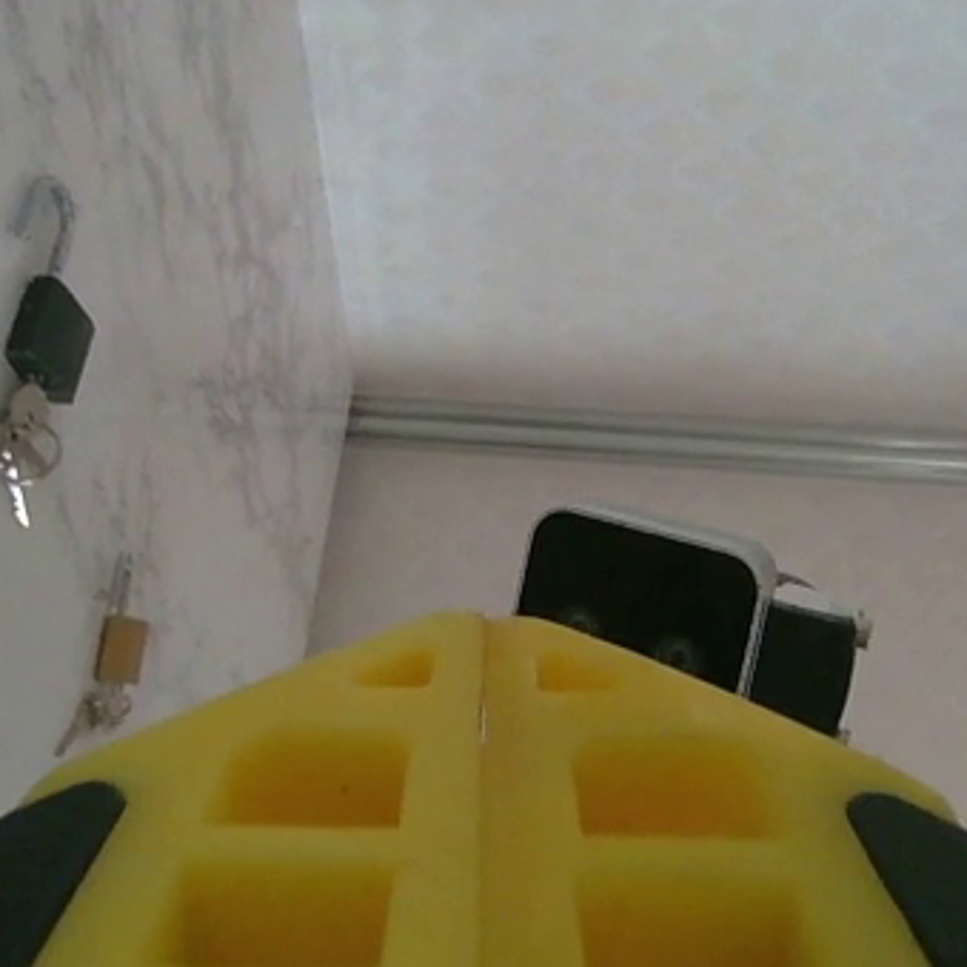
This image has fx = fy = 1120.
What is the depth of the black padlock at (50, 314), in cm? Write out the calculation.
True size ≈ 6.8 cm
Edges: (47, 394), (57, 183)
Apparent size = √((57 - 47)² + (394 - 183)²) = 211 px
Distance from the camera = focal length × true size / apparent size = 1120 × 6.8 / 211 = 36.1 cm
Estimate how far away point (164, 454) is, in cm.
48.4
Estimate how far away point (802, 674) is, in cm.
19.4
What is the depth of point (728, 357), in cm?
91.1
